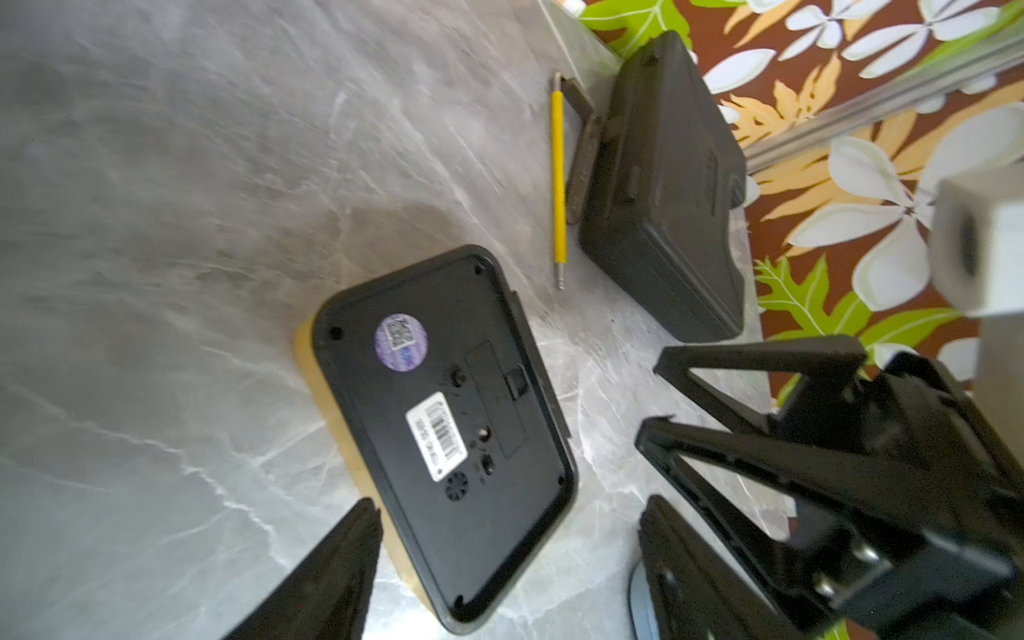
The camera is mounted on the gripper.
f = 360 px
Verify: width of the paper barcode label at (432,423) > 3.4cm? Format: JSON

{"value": false}

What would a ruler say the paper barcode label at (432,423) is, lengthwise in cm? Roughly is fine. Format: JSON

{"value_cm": 3}

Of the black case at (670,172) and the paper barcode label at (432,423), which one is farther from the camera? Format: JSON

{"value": "black case"}

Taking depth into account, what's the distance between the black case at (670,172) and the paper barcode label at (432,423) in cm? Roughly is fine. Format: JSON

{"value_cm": 26}

